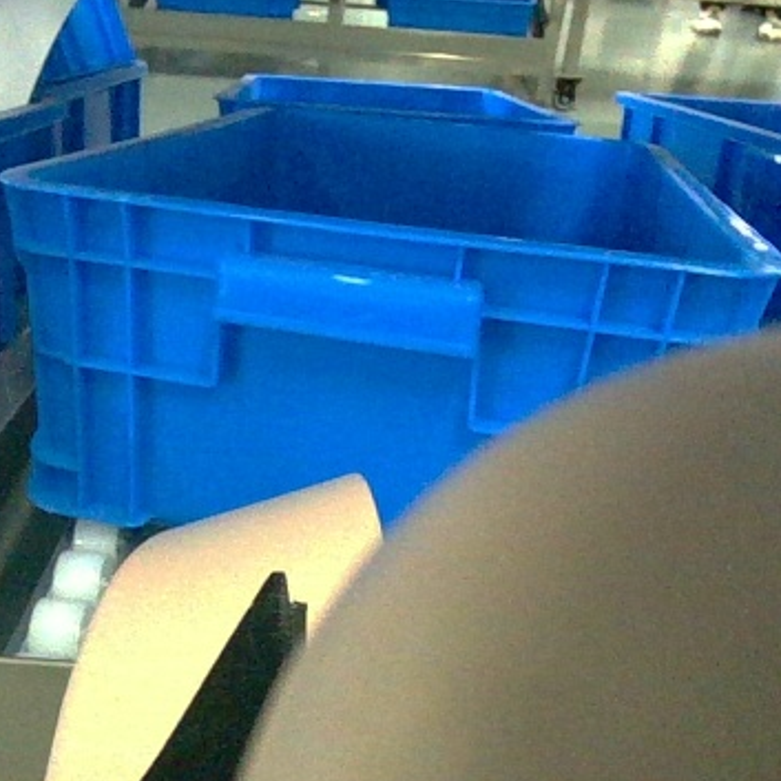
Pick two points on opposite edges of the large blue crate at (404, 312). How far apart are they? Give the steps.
Physical size ≈ 29.9 cm
Endpoints: (32, 319), (764, 306)
Apparent size = √((764 − 32)² + (319 − 306)²) = 732 px
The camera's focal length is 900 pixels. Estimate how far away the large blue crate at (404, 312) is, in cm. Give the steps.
Distance = focal length × physical size / apparent size = 900 × 29.9 / 732 = 36.8 cm
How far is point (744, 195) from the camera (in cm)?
70.1
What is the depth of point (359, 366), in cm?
36.5
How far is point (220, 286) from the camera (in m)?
0.346
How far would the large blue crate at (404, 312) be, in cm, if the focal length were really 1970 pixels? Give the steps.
Distance = focal length × physical size / apparent size = 1970 × 29.9 / 732 = 80.5 cm
